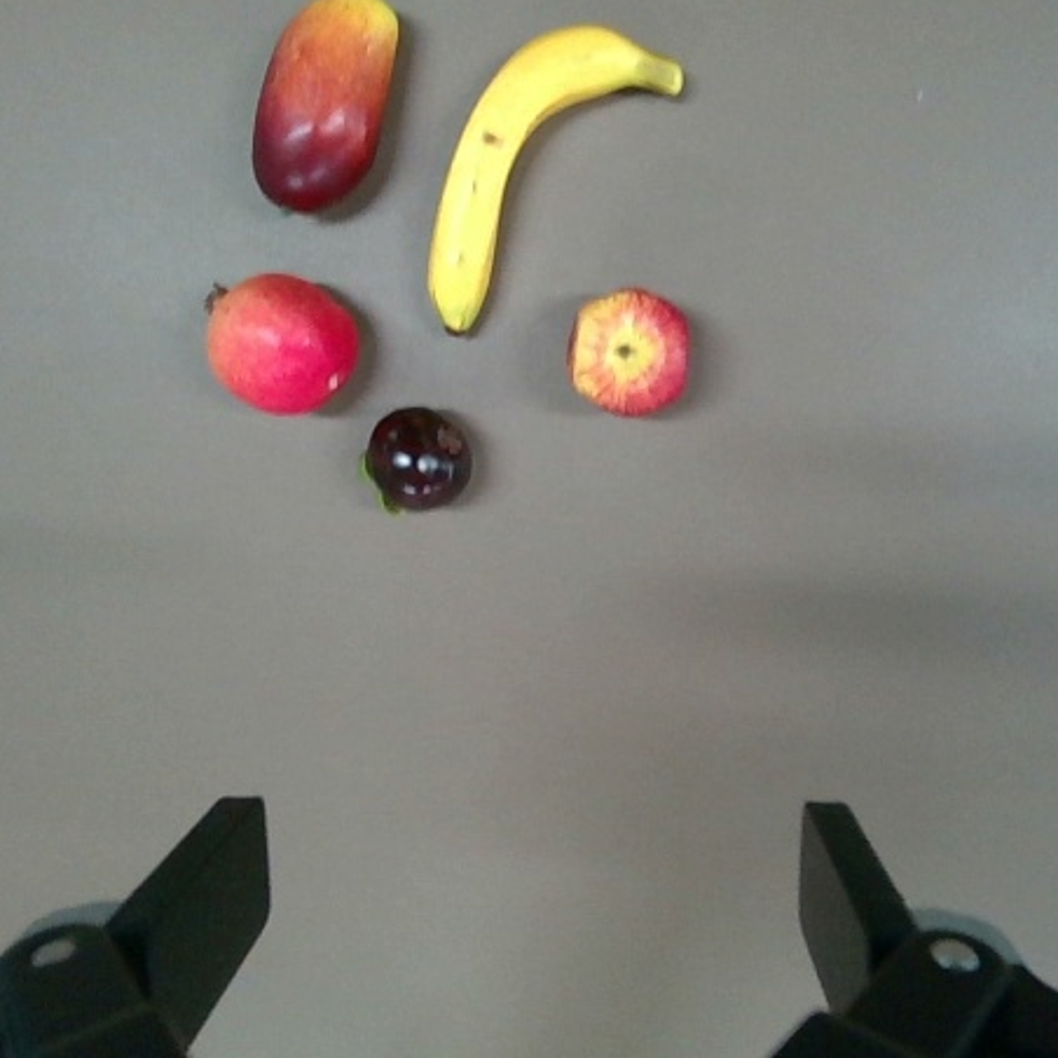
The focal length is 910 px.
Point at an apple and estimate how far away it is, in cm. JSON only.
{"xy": [630, 354], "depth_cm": 47.9}
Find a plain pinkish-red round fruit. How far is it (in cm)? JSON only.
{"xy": [282, 345], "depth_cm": 48.2}
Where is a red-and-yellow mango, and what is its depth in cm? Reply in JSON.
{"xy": [328, 99], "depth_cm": 47.3}
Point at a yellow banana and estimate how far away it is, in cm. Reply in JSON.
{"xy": [502, 157], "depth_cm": 49.1}
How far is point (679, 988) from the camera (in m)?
0.61
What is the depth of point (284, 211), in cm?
52.7
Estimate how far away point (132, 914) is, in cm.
11.6
